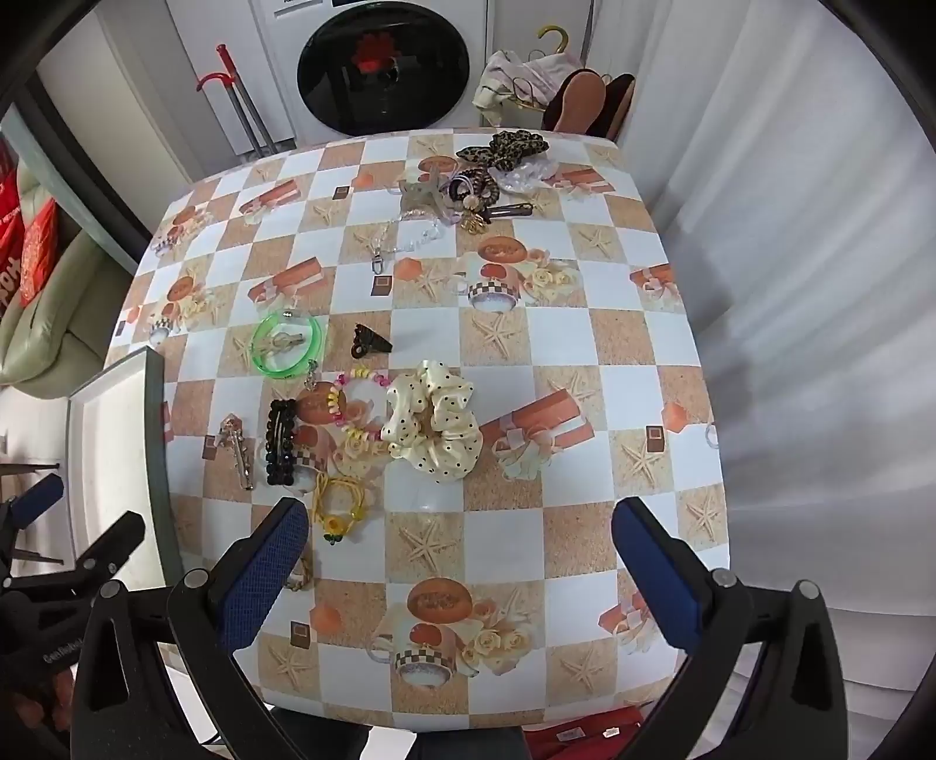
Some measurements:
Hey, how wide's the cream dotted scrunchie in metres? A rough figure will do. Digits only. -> 0.09
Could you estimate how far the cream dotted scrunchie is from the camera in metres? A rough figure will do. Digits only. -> 0.29
